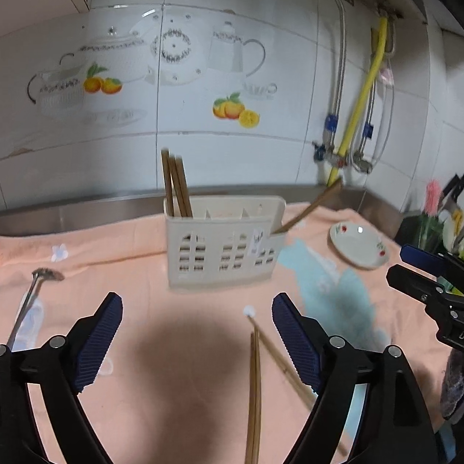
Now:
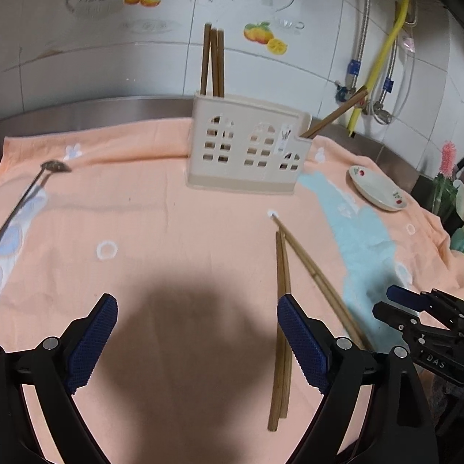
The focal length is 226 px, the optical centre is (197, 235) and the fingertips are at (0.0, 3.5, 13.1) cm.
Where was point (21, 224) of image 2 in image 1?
[26, 340]
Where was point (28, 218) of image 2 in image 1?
[31, 334]
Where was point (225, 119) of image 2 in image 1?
[196, 236]
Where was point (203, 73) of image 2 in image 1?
[167, 198]
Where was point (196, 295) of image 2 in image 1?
[179, 396]
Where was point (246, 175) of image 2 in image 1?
[223, 276]
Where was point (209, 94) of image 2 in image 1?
[178, 215]
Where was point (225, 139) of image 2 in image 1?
[199, 252]
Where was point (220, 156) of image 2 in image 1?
[195, 266]
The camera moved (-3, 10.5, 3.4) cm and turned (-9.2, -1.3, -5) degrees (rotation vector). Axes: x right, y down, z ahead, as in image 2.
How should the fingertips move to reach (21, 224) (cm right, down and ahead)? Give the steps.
In image 1: (26, 340)
Lens distortion: too large to triangulate
Depth ~ 22.3 cm
Right of the camera ~ -22.6 cm
Down from the camera ~ -1.5 cm
Offset = (right, down, depth) - fingertips = (-22.6, -1.5, 22.3) - (0.0, 3.5, 13.1) = (-22.6, -5.0, 9.2) cm
Between the fingers? no
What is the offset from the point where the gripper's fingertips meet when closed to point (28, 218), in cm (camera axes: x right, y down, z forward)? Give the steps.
In image 1: (31, 334)
Lens distortion: too large to triangulate
Depth ~ 23.1 cm
Right of the camera ~ -21.9 cm
Down from the camera ~ -2.2 cm
Offset = (right, down, depth) - fingertips = (-21.9, -2.2, 23.1) - (0.0, 3.5, 13.1) = (-21.9, -5.7, 10.0) cm
Between the fingers? no
